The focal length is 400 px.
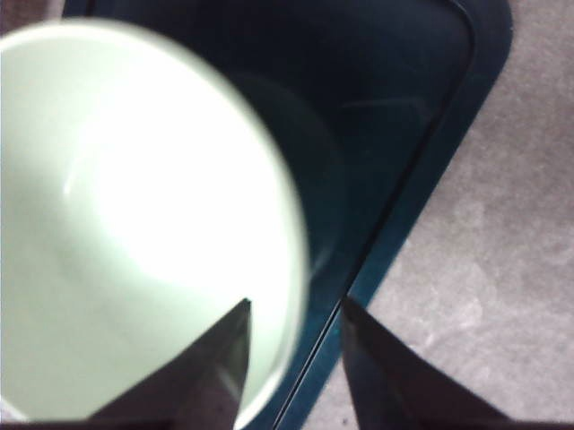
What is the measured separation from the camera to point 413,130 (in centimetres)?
14.8

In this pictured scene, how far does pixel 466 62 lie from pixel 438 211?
0.05m

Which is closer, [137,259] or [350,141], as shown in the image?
[350,141]

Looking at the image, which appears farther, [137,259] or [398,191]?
[137,259]

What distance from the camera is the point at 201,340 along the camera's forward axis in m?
0.10

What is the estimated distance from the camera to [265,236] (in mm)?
152

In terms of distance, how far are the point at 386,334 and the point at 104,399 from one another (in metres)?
0.11

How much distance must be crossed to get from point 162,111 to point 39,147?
0.05m

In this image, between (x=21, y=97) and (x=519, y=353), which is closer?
(x=21, y=97)

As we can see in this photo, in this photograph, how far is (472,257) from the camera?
156 mm

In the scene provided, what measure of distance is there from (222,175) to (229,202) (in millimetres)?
11

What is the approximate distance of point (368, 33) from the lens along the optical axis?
0.14 meters

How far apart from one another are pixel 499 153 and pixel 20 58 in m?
0.15

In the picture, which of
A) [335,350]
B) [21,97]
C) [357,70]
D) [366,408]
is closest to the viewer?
[366,408]

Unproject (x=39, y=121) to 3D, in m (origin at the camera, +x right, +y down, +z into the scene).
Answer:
(-0.088, -0.032, 0.140)

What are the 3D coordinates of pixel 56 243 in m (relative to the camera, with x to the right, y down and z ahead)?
(-0.099, 0.012, 0.170)

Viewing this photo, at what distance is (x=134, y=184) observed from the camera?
0.17 m

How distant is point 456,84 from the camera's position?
14.2 cm

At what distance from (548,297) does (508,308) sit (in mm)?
14

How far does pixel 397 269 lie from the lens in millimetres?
163

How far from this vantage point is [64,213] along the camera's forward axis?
0.17 metres

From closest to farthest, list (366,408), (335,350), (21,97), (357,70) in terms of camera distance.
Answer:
1. (366,408)
2. (21,97)
3. (357,70)
4. (335,350)

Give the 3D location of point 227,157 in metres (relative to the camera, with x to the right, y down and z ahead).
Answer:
(-0.025, -0.021, 0.150)
